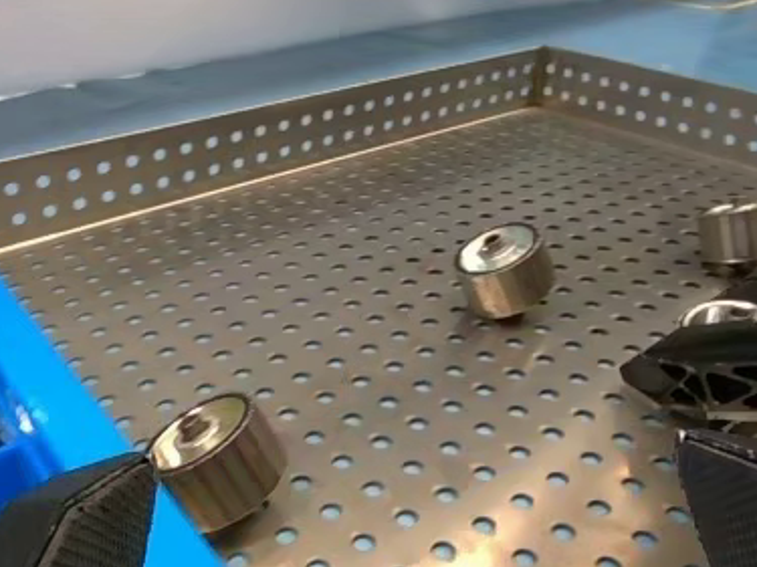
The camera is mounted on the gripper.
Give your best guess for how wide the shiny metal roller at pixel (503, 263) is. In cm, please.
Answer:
3.5
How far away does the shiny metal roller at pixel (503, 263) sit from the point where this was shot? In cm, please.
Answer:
31.1
